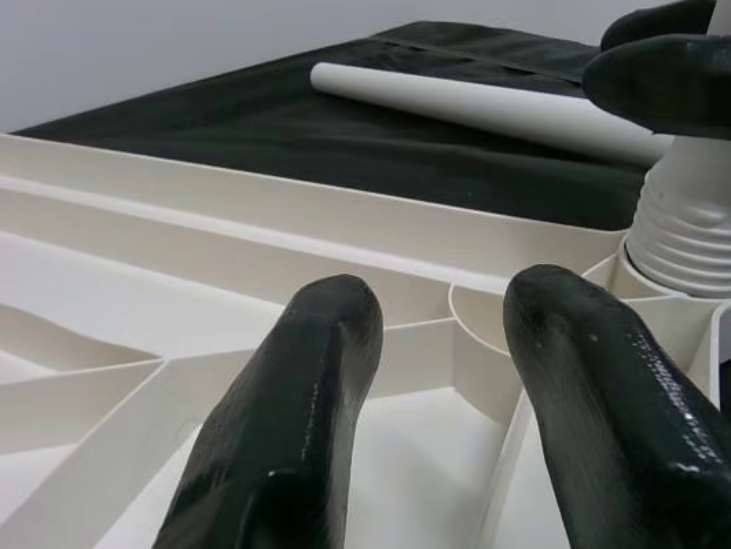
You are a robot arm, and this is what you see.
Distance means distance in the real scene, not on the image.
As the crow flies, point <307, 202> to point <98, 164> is 12.8cm.
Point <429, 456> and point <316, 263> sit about 10.4cm from each other.
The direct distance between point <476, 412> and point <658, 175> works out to 10.2cm.
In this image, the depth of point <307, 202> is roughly 25.6cm.
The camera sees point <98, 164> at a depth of 30.3cm.
